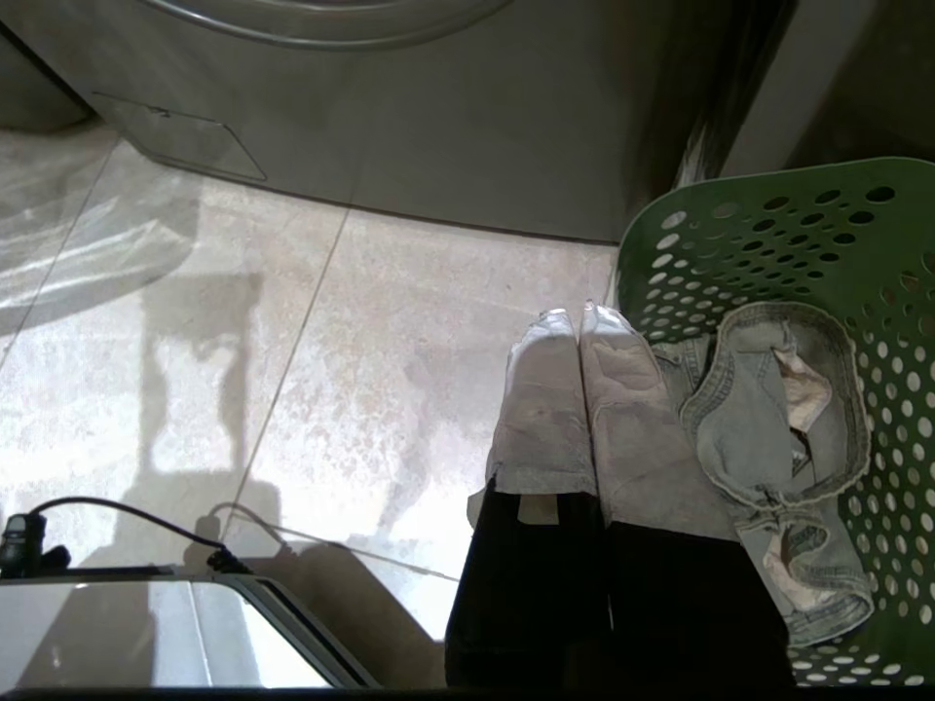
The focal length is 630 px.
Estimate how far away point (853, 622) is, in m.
0.588
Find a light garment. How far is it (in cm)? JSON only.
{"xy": [762, 386], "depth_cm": 61.1}
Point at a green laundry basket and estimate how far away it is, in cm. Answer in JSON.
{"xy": [875, 239], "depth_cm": 50.6}
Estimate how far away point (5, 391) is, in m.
0.723
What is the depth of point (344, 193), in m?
0.737
